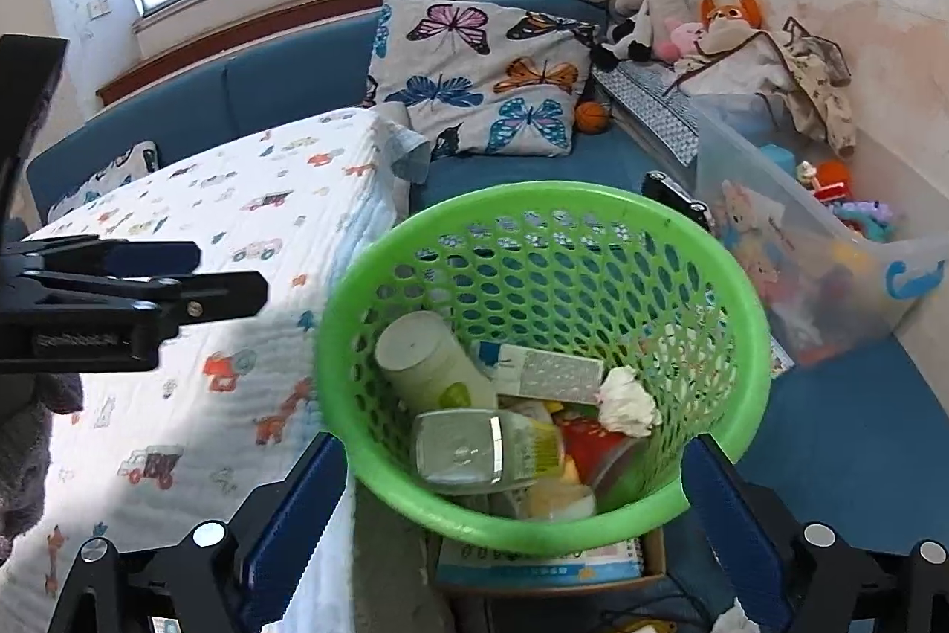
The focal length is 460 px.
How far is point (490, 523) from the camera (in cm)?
18.0
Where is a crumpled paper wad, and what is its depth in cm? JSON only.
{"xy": [629, 402], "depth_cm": 36.7}
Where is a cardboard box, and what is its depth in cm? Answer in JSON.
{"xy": [547, 567], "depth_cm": 36.3}
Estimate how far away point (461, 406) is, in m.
0.307
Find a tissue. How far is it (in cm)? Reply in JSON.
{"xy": [728, 625], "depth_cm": 33.9}
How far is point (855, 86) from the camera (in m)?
0.562
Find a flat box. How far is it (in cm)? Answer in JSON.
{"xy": [547, 376], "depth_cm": 38.1}
